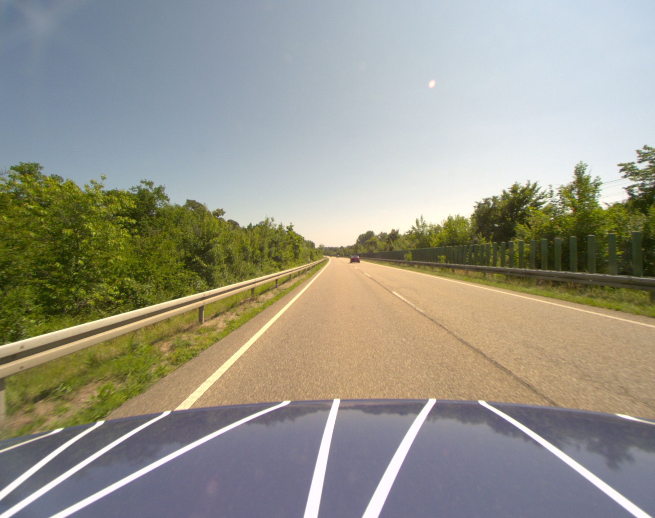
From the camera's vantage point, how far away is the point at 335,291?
42.6 ft

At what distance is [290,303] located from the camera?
33.5ft

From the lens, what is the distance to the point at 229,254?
16747mm

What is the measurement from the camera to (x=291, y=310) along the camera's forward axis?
349 inches

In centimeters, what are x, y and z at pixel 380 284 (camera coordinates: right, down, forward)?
(294, 138, 1539)

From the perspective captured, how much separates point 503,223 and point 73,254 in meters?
28.9

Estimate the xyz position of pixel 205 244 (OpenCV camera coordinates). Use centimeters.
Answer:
(-614, -75, 1447)

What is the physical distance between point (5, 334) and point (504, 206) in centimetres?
3021

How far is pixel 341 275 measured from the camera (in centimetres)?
2319

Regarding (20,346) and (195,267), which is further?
(195,267)

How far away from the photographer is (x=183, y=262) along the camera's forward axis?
14.0 metres

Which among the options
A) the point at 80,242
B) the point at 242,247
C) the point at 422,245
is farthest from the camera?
the point at 422,245

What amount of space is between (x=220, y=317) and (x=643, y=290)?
37.0 feet

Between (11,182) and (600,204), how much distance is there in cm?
2286

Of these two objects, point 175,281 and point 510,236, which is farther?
point 510,236

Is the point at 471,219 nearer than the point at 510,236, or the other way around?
the point at 510,236

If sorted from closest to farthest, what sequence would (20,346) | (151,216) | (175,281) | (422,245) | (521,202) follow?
(20,346) < (175,281) < (521,202) < (422,245) < (151,216)

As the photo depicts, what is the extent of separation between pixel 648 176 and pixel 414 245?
24.8 m

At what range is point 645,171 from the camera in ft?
49.4

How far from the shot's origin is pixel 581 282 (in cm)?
841

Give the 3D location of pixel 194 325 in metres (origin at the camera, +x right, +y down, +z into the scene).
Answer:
(-3.56, 1.78, 7.74)

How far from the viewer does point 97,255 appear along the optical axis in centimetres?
994

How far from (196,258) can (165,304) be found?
17.3 ft
